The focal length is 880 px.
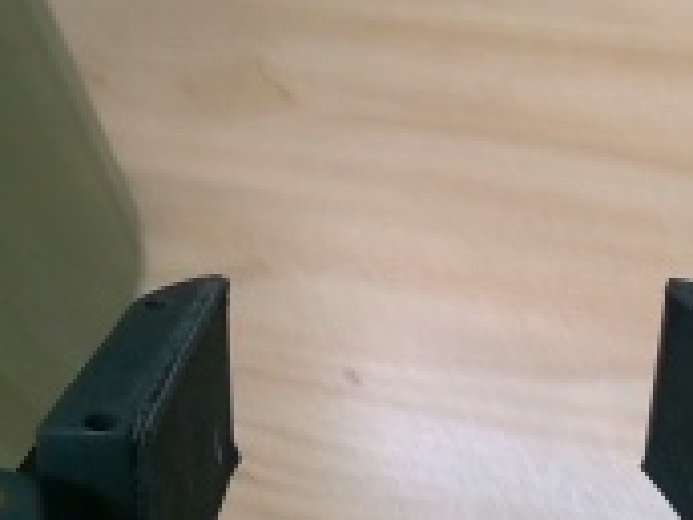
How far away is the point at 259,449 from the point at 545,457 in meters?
0.065

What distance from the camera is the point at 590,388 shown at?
19.5 centimetres

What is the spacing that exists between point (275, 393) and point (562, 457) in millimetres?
69

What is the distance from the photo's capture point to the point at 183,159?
0.264 m

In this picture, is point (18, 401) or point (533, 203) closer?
point (18, 401)

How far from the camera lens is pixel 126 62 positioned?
0.296 m

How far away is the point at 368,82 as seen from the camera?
26.7 cm

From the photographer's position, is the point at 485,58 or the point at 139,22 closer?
the point at 485,58

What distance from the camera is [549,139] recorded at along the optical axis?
240 millimetres

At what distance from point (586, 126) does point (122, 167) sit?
136mm

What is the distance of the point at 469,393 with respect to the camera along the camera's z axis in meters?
0.200

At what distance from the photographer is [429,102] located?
25.7cm

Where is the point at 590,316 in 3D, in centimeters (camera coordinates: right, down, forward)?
(5.8, 1.3, 20.5)

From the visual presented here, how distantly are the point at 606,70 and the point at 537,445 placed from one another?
4.63 inches

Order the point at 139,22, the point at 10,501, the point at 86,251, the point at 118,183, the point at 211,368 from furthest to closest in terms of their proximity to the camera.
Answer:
the point at 139,22
the point at 118,183
the point at 86,251
the point at 211,368
the point at 10,501

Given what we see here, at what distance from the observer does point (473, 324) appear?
0.211 meters

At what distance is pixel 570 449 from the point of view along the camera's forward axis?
18.8cm

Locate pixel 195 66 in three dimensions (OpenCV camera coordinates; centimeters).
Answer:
(-4.9, -6.3, 28.8)

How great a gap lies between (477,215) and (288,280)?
5.2 cm

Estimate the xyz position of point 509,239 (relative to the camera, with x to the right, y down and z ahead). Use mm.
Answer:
(42, -5, 223)

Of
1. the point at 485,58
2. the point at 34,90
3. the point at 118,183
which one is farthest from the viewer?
the point at 485,58

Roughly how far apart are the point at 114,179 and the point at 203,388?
0.500 ft

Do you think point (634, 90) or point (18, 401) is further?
point (634, 90)
